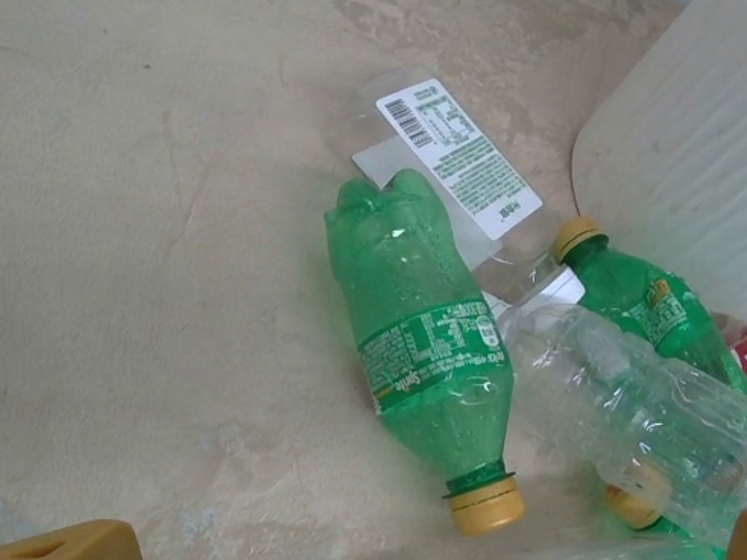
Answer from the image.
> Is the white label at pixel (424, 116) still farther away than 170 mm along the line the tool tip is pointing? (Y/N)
Y
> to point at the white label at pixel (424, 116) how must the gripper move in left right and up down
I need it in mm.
2 mm to the left, then 35 mm up
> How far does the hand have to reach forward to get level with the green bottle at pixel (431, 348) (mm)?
137 mm
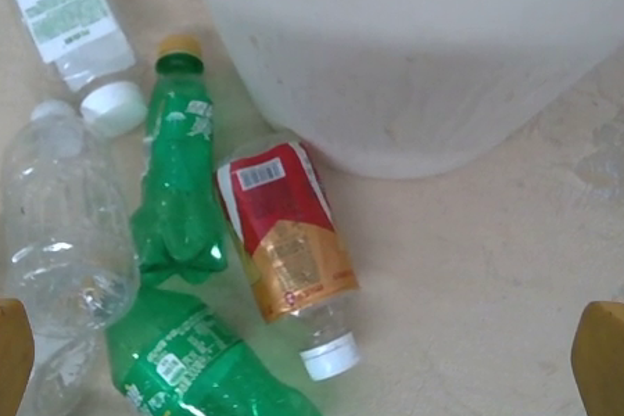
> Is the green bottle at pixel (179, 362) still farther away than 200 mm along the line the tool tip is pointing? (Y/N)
N
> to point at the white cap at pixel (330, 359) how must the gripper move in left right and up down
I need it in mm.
15 mm to the right, then 164 mm down
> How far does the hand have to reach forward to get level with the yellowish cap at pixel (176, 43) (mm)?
281 mm
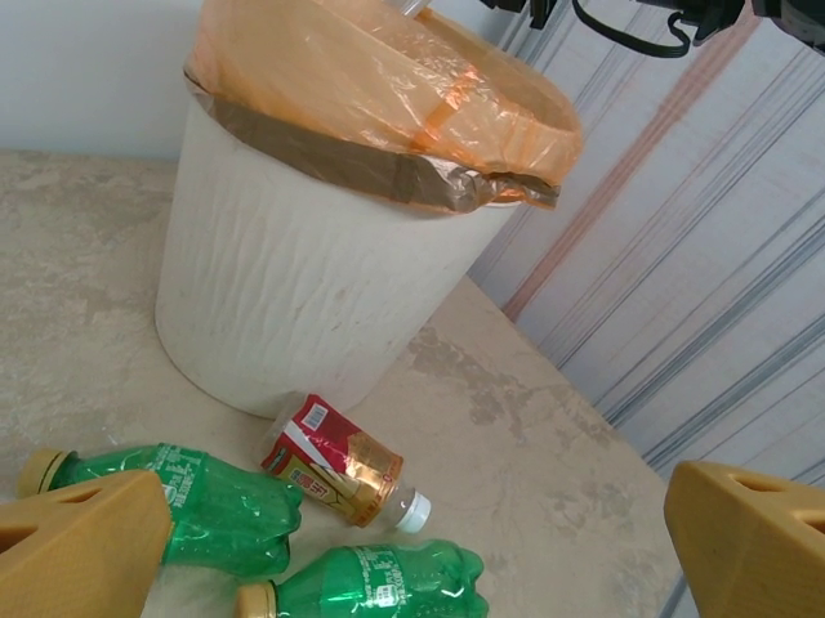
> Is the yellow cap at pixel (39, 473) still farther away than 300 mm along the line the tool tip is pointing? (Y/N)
N
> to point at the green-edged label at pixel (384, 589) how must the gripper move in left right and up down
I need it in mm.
15 mm to the left, then 204 mm down
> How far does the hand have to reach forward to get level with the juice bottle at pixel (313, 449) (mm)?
199 mm
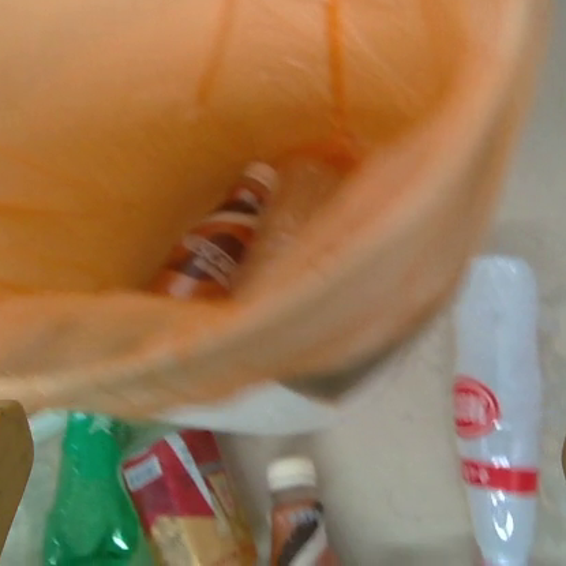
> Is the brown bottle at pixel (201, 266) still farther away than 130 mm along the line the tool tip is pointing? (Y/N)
Y
